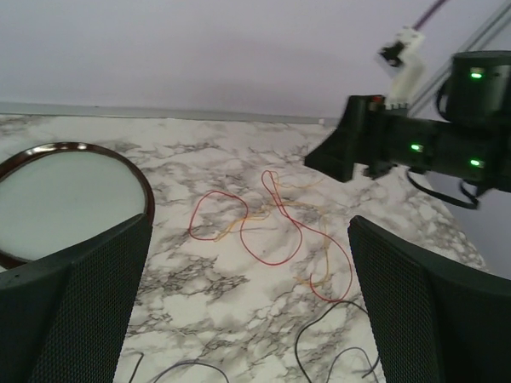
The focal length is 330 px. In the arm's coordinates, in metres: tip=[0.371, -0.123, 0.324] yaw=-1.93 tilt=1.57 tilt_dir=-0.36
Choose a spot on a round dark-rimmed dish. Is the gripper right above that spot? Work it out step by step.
Round dark-rimmed dish: at (27, 157)
Going straight down, the gripper lands at: (141, 360)
Error right in the picture ≈ -0.196 m
Error up in the picture ≈ 0.218 m
Picture right, in the arm's axes = (cos(yaw), sin(yaw)) = (cos(-1.93), sin(-1.93)) = (-0.352, -0.936)
Picture up, in the arm's axes = (-sin(yaw), cos(yaw)) = (0.936, -0.352)
Move = error right · picture right + error up · picture up = -0.196 · (-0.352, -0.936) + 0.218 · (0.936, -0.352) = (0.273, 0.107) m
Target = tip + move = (0.371, -0.123) + (0.273, 0.107) = (0.644, -0.016) m
Length of the move = √(0.273² + 0.107²) = 0.293 m
Lined up (within 0.02 m)? 0.293 ≥ 0.02, so no
